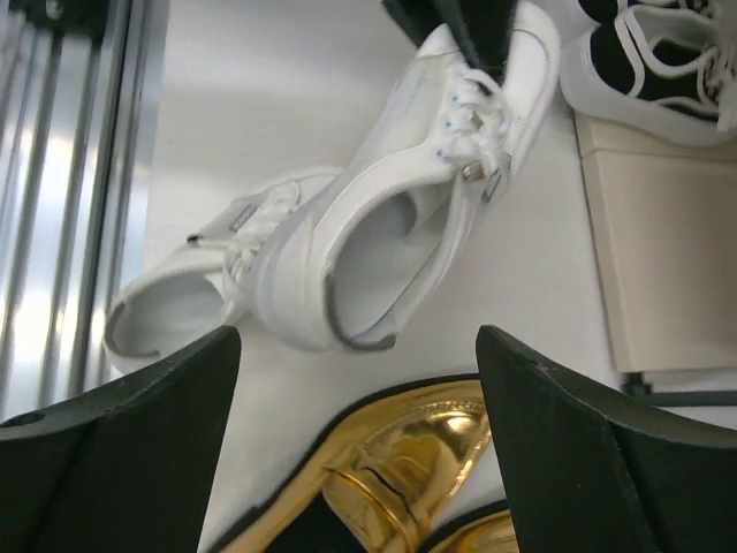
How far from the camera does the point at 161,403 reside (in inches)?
3.68

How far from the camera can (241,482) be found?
34.6cm

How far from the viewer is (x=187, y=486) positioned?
107 millimetres

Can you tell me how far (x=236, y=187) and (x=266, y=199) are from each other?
0.210 ft

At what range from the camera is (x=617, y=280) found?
0.44m

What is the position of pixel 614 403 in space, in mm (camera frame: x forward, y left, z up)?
(88, -48, -24)

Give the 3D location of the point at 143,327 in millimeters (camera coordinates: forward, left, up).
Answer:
(297, 149, -31)

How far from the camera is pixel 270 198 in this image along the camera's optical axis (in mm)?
350

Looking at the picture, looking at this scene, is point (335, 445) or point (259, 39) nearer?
point (335, 445)

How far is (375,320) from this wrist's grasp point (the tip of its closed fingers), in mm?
86

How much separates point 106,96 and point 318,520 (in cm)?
38.3

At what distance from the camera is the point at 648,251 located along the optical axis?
18.04 inches

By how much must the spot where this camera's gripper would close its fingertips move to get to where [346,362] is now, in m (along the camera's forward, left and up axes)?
(0.237, 0.015, -0.050)

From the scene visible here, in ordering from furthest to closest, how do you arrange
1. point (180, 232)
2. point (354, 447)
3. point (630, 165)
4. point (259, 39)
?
point (630, 165) → point (259, 39) → point (180, 232) → point (354, 447)

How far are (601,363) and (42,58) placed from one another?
58.1 centimetres

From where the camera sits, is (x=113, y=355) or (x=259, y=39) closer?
(x=113, y=355)

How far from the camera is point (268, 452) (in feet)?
1.17

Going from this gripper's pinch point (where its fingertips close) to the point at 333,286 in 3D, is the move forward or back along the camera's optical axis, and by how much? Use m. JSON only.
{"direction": "forward", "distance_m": 0.056}

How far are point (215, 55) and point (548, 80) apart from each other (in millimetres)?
312

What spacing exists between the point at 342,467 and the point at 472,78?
0.845 ft

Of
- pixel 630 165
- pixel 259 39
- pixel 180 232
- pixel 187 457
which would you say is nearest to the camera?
pixel 187 457

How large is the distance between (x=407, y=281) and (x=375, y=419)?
149 millimetres

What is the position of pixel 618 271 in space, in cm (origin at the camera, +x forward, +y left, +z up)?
(44.4, -24.9, 0.9)

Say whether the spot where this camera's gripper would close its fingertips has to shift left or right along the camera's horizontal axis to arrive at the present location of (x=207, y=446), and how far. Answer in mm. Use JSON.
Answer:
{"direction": "left", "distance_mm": 40}

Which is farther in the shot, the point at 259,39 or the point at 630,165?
the point at 630,165

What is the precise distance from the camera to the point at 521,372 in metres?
0.11

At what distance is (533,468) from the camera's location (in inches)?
4.06
